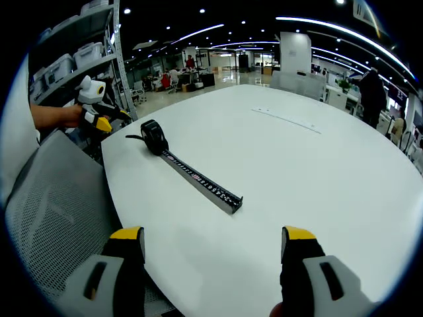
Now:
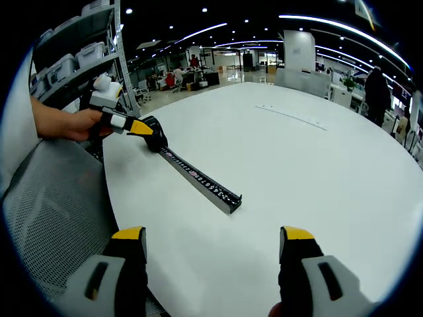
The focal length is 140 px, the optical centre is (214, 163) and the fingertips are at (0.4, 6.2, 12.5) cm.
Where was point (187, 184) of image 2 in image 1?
[189, 186]
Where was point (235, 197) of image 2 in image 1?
[236, 198]
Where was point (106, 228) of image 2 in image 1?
[108, 230]
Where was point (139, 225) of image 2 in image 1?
[138, 225]
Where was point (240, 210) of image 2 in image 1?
[242, 210]
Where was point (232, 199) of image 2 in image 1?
[233, 200]
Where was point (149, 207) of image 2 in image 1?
[153, 209]
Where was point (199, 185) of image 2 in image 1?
[202, 188]
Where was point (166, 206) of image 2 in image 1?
[170, 208]
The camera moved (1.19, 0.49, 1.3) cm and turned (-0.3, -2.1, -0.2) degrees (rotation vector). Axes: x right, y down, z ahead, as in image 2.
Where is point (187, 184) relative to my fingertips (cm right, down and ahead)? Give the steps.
Match in image 1: (189, 186)
Lens distortion: small
With the camera's turn undone = (189, 186) rotated by (0.3, 2.1, 0.2) degrees = (194, 185)
Shift in x = 194 - 187 = 7 px, too small to triangulate
Estimated depth ~ 24.8 cm
Right of the camera = (x - centre x) * depth / focal length = (187 - 214) * 24.8 / 140 = -4.8 cm
Down from the camera = (y - centre y) * depth / focal length = (184 - 163) * 24.8 / 140 = 3.7 cm
From the fingertips = (right, down, depth) - fingertips = (-4.8, 3.7, 24.8) - (0.4, 6.2, 12.5) = (-5.2, -2.5, 12.3) cm
Is that point where the fingertips would close? no
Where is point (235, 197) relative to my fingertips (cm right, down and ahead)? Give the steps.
Match in image 1: (236, 198)
Lens distortion: small
With the camera's turn undone = (236, 198) rotated by (0.3, 2.1, 0.2) degrees = (241, 198)
Shift in x = 241 - 235 = 6 px, too small to triangulate
Estimated depth ~ 19.9 cm
Right of the camera = (x - centre x) * depth / focal length = (235 - 214) * 19.9 / 140 = 3.0 cm
Down from the camera = (y - centre y) * depth / focal length = (197 - 163) * 19.9 / 140 = 4.8 cm
From the fingertips = (right, down, depth) - fingertips = (3.0, 4.8, 19.9) - (0.4, 6.2, 12.5) = (2.6, -1.4, 7.4) cm
Is that point where the fingertips would close? no
